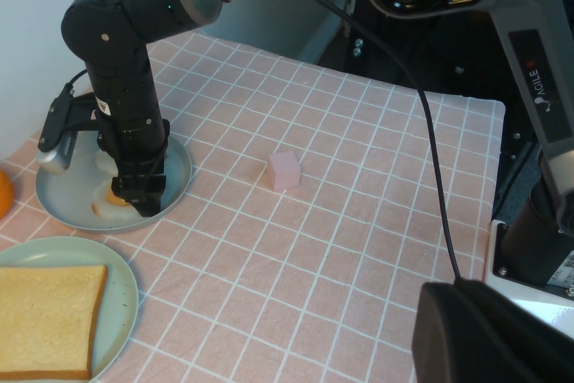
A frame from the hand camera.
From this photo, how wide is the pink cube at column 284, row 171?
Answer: My estimate is 4.4 cm.
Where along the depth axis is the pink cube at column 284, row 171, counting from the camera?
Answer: Roughly 62.7 cm from the viewpoint.
